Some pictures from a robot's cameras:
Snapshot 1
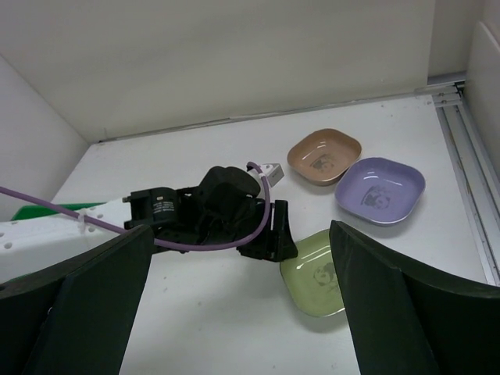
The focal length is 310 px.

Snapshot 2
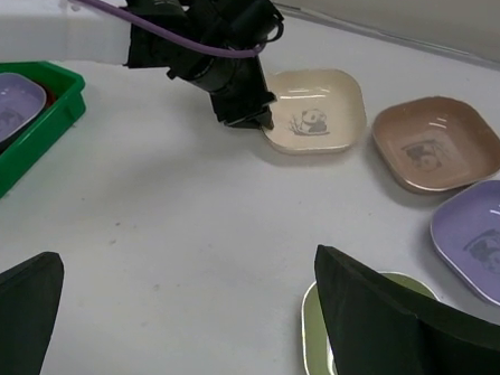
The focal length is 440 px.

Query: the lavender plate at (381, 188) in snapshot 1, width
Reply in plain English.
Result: Maybe 14.1 cm.
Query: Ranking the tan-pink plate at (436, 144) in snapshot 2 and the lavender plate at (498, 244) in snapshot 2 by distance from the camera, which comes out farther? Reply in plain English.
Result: The tan-pink plate, I'd say.
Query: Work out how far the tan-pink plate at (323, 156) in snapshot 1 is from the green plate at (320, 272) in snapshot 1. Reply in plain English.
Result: ~28.5 cm
